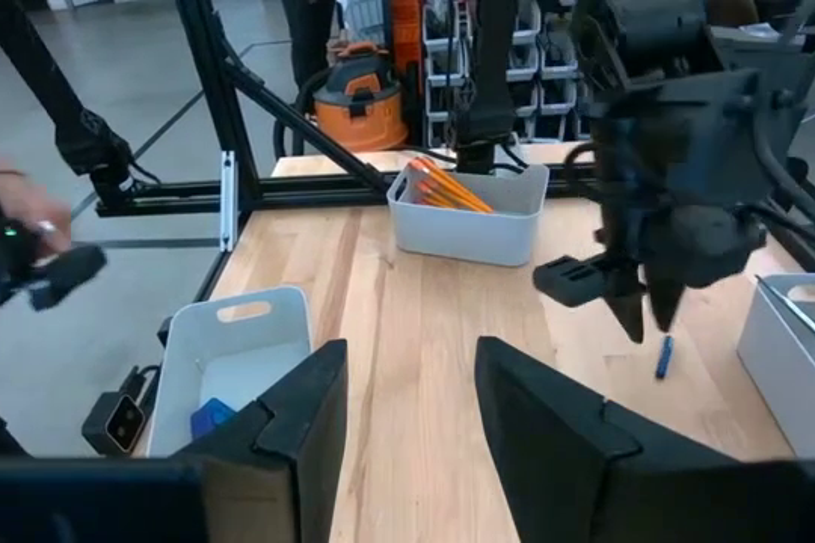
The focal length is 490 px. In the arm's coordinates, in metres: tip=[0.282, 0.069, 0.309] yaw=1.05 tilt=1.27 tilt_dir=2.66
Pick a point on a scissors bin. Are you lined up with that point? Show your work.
Scissors bin: pixel (794, 370)
Going straight down, the gripper lands: below the image
Gap right in the image ≈ 0.307 m
Gap up in the image ≈ 0.185 m
Image right, in the arm's axes = (cos(yaw), sin(yaw)) = (cos(1.05), sin(1.05)) = (0.498, 0.867)
Image up, in the arm's axes = (-sin(yaw), cos(yaw)) = (-0.867, 0.498)
Move = gap right × image right + gap up × image up = 0.307 × (0.498, 0.867) + 0.185 × (-0.867, 0.498) = (-0.008, 0.358) m
New position = tip + move = (0.282, 0.069) + (-0.008, 0.358) = (0.274, 0.427) m
Length of the move = √((-0.008)² + 0.358²) = 0.358 m
Lined up (within 0.02 m)? 0.358 ≥ 0.02, so no
